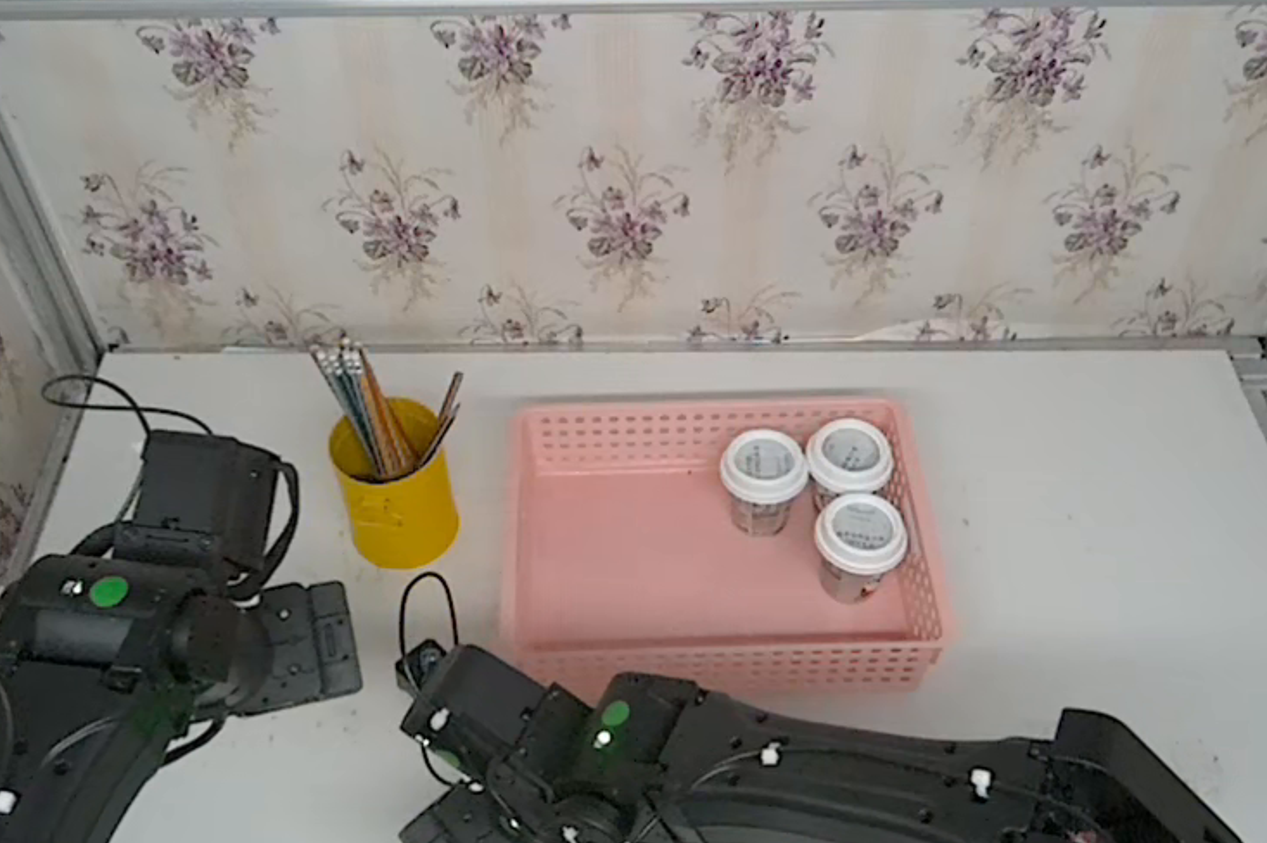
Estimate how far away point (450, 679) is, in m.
0.66
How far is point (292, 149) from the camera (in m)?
1.10
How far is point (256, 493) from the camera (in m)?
0.62
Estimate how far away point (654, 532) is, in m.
1.09
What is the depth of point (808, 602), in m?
1.05
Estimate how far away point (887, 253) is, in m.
1.20
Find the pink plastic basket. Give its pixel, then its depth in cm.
(624, 555), 110.3 cm
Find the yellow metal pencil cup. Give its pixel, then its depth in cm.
(408, 515), 100.2 cm
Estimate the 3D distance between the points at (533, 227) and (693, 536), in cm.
32.4
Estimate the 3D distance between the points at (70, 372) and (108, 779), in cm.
85.1
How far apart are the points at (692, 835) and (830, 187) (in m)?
0.71
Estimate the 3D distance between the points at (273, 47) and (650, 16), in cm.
30.7
